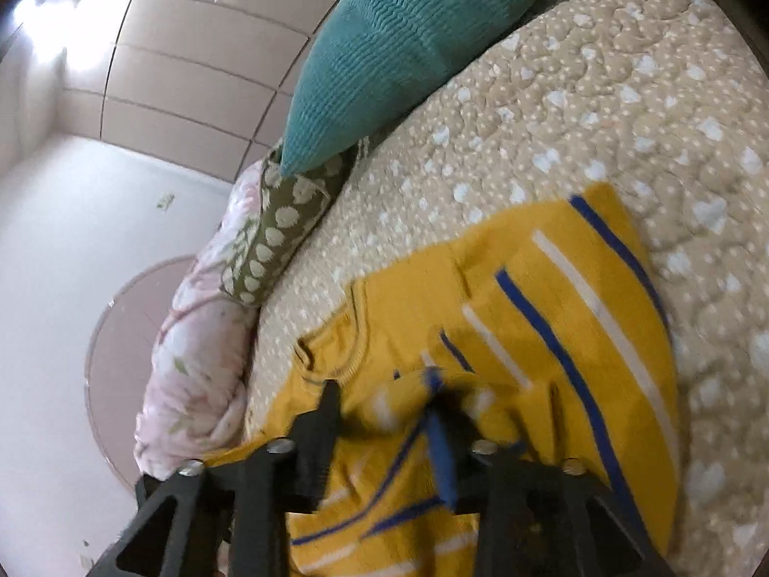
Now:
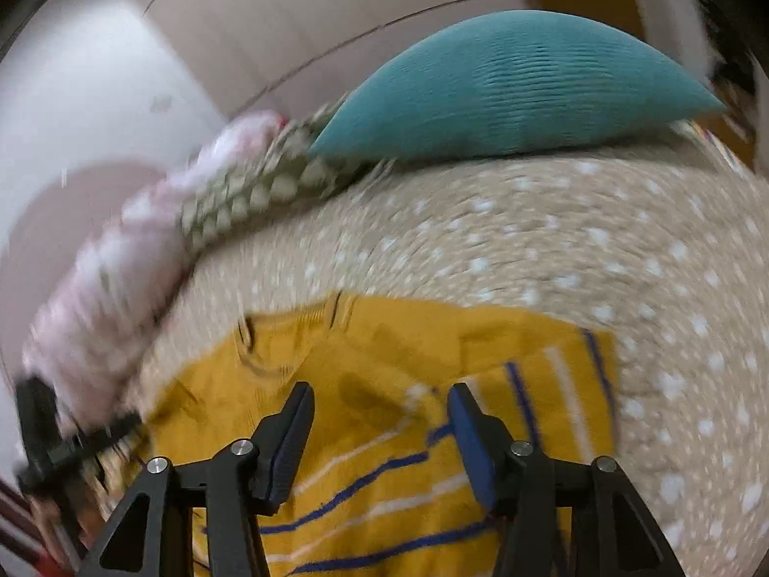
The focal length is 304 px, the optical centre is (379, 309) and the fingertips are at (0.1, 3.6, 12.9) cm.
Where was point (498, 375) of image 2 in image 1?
[495, 288]
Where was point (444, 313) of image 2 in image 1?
[437, 254]
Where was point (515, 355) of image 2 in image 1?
[504, 261]
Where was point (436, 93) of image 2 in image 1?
[350, 63]
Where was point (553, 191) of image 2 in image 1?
[494, 82]
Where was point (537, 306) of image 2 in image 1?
[526, 200]
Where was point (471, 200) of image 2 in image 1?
[431, 136]
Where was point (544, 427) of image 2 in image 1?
[559, 326]
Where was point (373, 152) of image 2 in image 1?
[334, 145]
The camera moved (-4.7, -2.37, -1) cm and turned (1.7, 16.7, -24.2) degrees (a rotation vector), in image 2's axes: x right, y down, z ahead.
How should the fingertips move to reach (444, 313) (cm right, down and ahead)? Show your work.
Match in image 1: (437, 254)
Lens distortion: small
With the camera's turn undone = (437, 254) rotated by (-1.7, -16.7, 24.2) degrees = (365, 274)
Disparity in x = 365 − 444 = -79 px
Pixels from centre = 365 − 379 = -14 px
Depth = (focal length × move right − pixels from centre × move ahead) ÷ disparity = (304 × (-4.7) − (-14) × (-1)) ÷ (-79) = (-1428.8 − 14) ÷ (-79) = -1442.8 ÷ (-79) = 18.3 cm
Right of the camera = (x − centre x) × depth ÷ focal length = (444 − 379) × 18.3 ÷ 304 = 3.9 cm
Down from the camera = (y − centre y) × depth ÷ focal length = (313 − 309) × 18.3 ÷ 304 = 0.2 cm
Offset = (right, down, depth) − fingertips = (3.9, 0.2, 18.3) − (0.1, 3.6, 12.9) = (3.8, -3.4, 5.4) cm
Between the fingers? no
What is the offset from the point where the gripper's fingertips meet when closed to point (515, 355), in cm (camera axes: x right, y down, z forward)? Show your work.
Match in image 1: (504, 261)
Lens distortion: small
With the camera's turn undone = (504, 261) rotated by (-1.7, -16.7, 24.2) degrees = (417, 307)
Disparity in x = 417 − 515 = -98 px
Pixels from centre = 417 − 379 = 38 px
Depth = (focal length × move right − pixels from centre × move ahead) ÷ disparity = (304 × (-4.7) − 38 × (-1)) ÷ (-98) = (-1428.8 − (-38)) ÷ (-98) = -1390.8 ÷ (-98) = 14.2 cm
Right of the camera ≈ 6.9 cm
Down from the camera ≈ 2.3 cm
Offset = (right, down, depth) − fingertips = (6.9, 2.3, 14.2) − (0.1, 3.6, 12.9) = (6.8, -1.3, 1.3) cm
Between the fingers? no
